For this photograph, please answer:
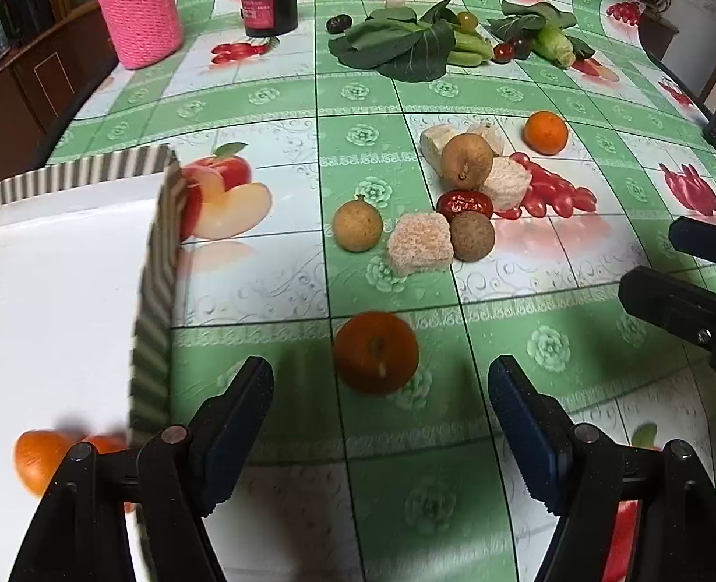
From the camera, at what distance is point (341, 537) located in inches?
4.40

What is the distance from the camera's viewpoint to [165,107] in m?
0.232

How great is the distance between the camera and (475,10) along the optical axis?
341 millimetres

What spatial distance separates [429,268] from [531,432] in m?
0.095

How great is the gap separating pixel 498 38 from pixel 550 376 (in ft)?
1.188

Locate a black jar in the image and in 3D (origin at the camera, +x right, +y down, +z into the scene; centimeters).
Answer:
(270, 4), at (-9.0, -26.9, 25.4)

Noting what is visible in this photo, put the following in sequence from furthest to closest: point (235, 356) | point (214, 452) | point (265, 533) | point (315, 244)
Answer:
point (315, 244) → point (235, 356) → point (265, 533) → point (214, 452)

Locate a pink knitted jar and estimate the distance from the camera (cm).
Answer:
(138, 13), 21.5 cm

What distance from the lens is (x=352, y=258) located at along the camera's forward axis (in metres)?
0.168

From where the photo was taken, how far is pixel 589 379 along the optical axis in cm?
13.9

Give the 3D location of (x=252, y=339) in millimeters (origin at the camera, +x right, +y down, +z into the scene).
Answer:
(-46, 21, 150)

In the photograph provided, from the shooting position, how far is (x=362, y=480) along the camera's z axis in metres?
0.123

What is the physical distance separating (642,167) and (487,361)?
0.744 feet

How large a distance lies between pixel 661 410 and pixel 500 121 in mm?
214

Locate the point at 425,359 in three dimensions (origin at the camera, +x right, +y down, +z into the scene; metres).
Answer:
(0.028, 0.029, 0.147)

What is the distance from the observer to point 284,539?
0.363 feet

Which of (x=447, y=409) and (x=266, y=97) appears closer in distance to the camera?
(x=447, y=409)

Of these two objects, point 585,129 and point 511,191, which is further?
point 585,129

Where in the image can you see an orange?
(377, 353)

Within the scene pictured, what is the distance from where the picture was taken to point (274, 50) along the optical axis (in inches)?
10.69
